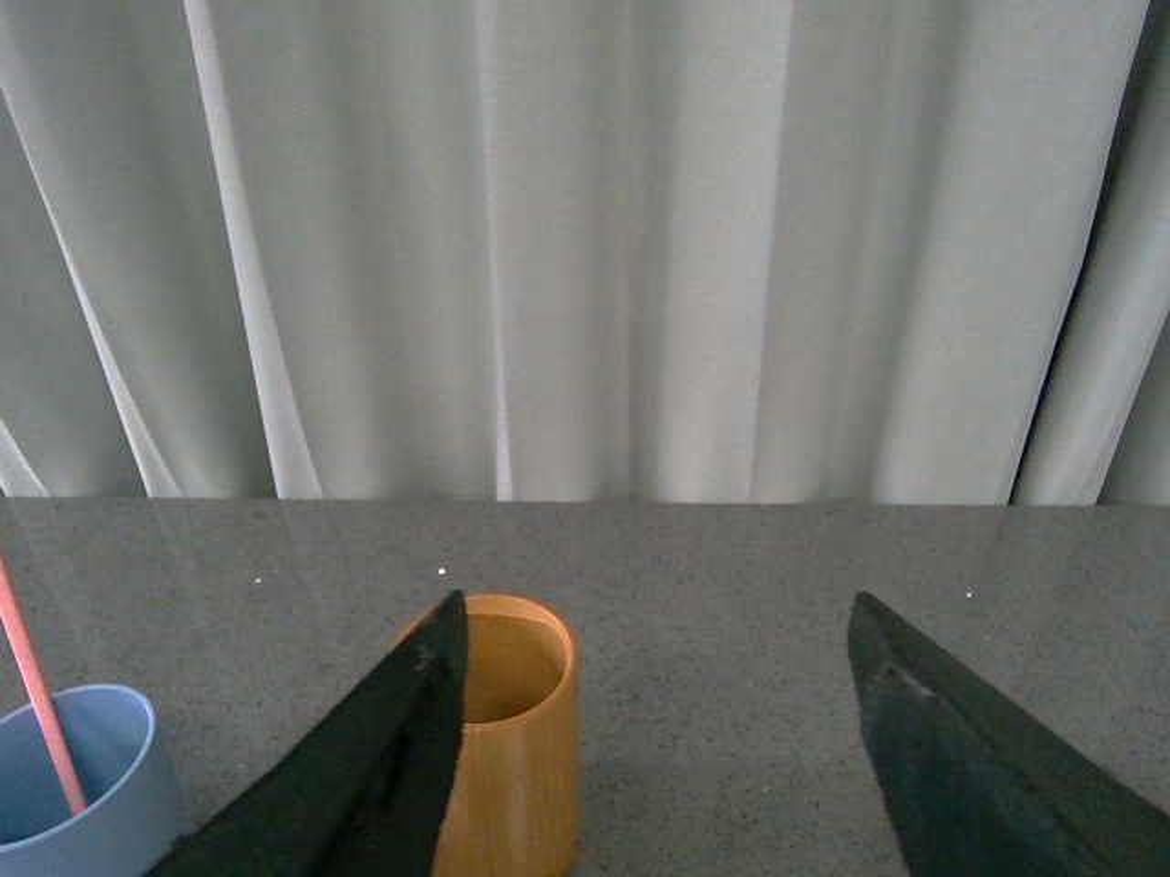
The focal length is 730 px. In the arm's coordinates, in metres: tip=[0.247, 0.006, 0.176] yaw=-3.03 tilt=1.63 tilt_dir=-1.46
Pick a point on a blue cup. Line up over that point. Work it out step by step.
Blue cup: pixel (132, 821)
Where the gripper would land: below the image
Gap right in the image ≈ -0.196 m
Gap up in the image ≈ 0.110 m
Image right, in the arm's axes = (cos(yaw), sin(yaw)) = (cos(-3.03), sin(-3.03)) = (-0.994, -0.111)
Image up, in the arm's axes = (-sin(yaw), cos(yaw)) = (0.111, -0.994)
Move = gap right · image right + gap up · image up = -0.196 · (-0.994, -0.111) + 0.110 · (0.111, -0.994) = (0.207, -0.088) m
Target = tip + move = (0.247, 0.006) + (0.207, -0.088) = (0.454, -0.082) m
Length of the move = √(0.207² + (-0.088)²) = 0.225 m
Already lined up (within 0.02 m)? 0.225 ≥ 0.02, so no
